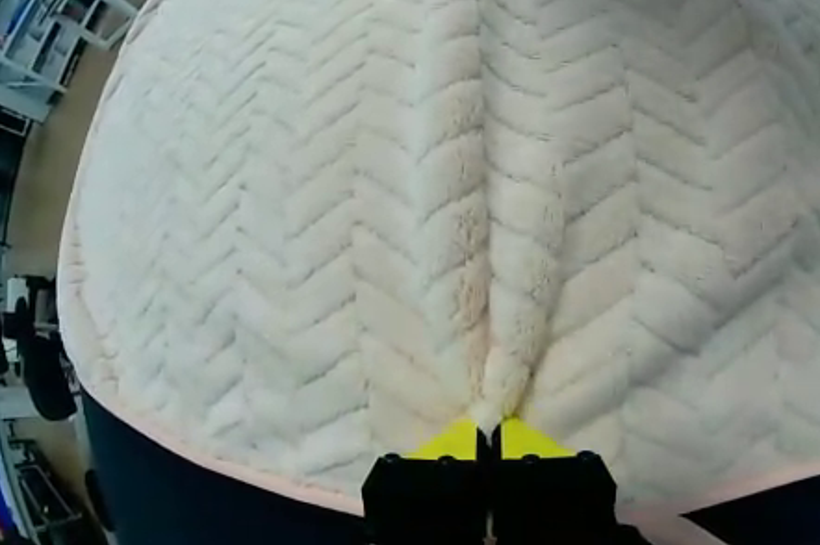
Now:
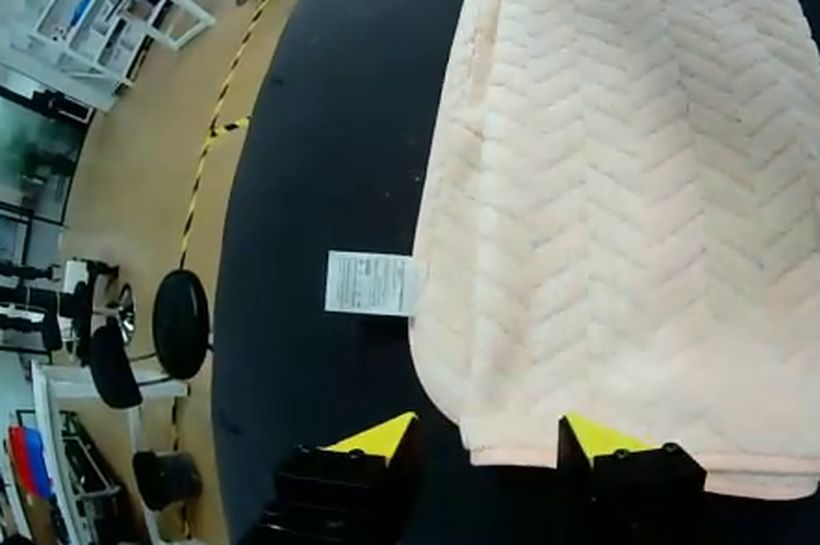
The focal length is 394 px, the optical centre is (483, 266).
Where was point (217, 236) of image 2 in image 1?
hidden
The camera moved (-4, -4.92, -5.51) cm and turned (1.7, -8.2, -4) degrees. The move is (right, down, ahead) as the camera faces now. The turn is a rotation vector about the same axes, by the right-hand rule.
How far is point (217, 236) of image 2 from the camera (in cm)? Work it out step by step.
In image 1: hidden, so can't triangulate
Depth by eye ≈ 127.6 cm
